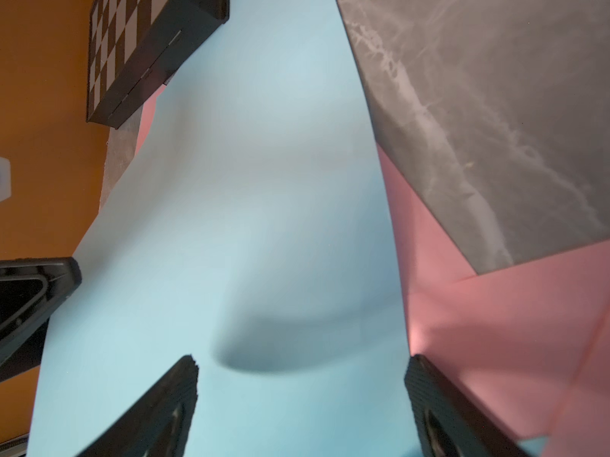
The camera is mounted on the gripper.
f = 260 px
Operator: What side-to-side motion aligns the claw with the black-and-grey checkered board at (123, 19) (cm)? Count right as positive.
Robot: -18.2
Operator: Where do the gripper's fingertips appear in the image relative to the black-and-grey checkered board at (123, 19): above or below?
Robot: below
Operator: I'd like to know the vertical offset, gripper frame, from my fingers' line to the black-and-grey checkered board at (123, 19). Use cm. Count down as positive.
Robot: -14.4
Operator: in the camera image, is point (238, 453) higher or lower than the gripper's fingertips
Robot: lower
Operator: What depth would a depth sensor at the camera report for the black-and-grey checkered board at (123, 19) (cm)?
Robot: 25.7
